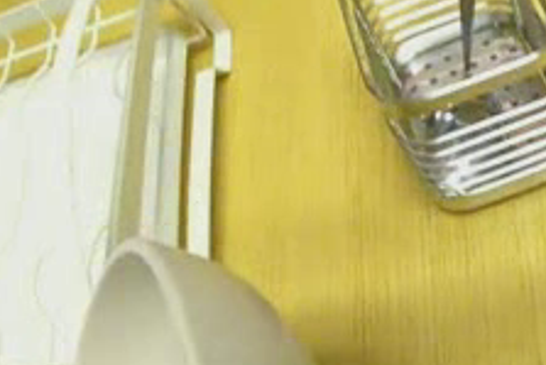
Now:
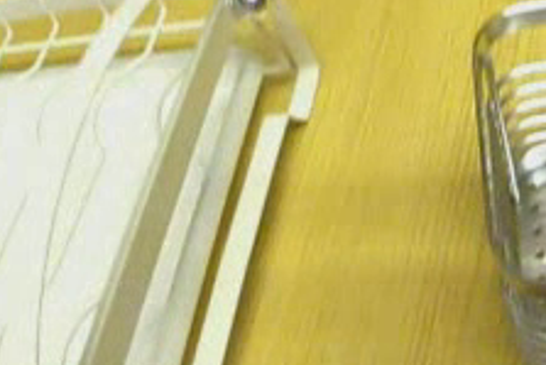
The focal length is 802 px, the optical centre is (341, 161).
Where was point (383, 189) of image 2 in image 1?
[299, 107]
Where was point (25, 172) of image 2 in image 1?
[15, 163]
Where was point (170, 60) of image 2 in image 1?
[112, 49]
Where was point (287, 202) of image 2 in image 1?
[229, 132]
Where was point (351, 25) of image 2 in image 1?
out of view
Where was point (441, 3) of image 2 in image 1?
out of view
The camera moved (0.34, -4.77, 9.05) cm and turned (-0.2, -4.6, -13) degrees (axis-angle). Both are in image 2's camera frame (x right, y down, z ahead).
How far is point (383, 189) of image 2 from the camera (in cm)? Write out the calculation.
Same point in image 1: (299, 107)
Lens distortion: too large to triangulate
Depth ≈ 32.4 cm
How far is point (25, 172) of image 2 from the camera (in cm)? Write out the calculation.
Same point in image 1: (15, 163)
Lens distortion: too large to triangulate
Depth ≈ 38.9 cm
